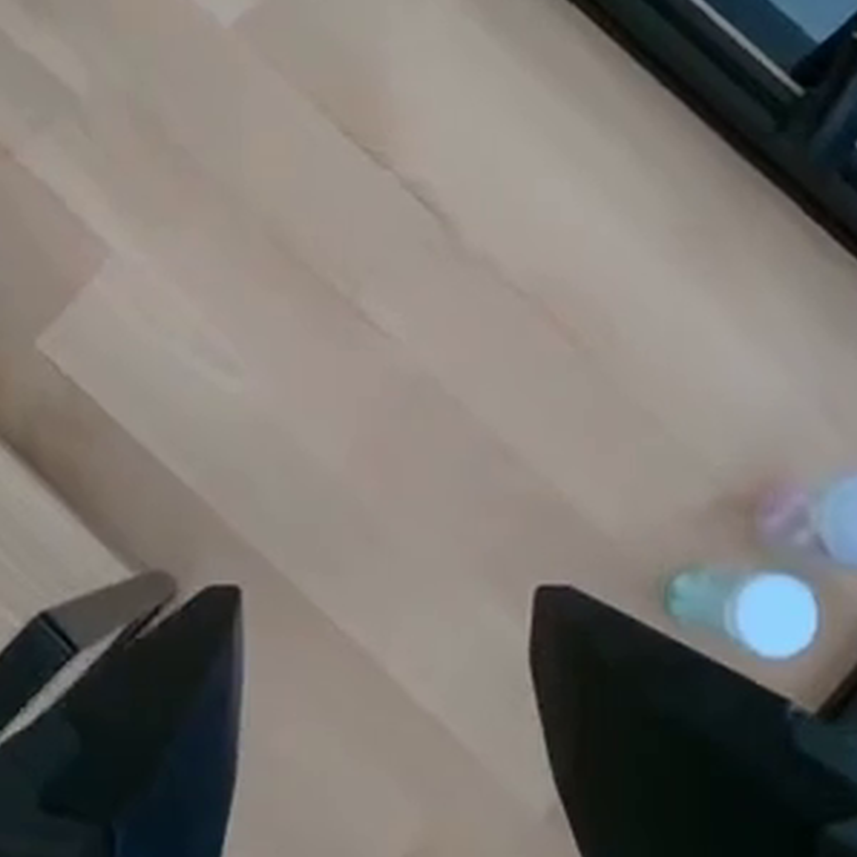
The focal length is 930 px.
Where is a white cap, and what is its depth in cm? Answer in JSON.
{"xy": [772, 611], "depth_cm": 29.0}
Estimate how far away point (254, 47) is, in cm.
36.0
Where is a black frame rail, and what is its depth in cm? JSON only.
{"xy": [786, 116], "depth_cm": 34.1}
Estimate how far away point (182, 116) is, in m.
0.358
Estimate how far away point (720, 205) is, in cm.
35.9
